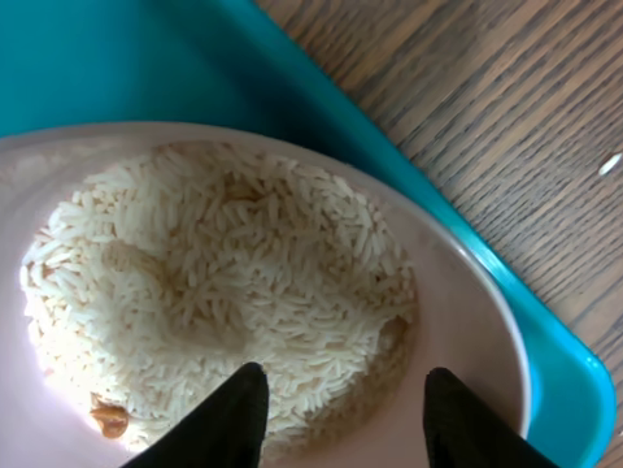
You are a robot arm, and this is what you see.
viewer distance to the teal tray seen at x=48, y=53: 9.2 centimeters
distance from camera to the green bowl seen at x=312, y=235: no green bowl in view
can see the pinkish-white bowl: yes
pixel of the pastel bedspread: can't see any pastel bedspread
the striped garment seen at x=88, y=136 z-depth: no striped garment in this image
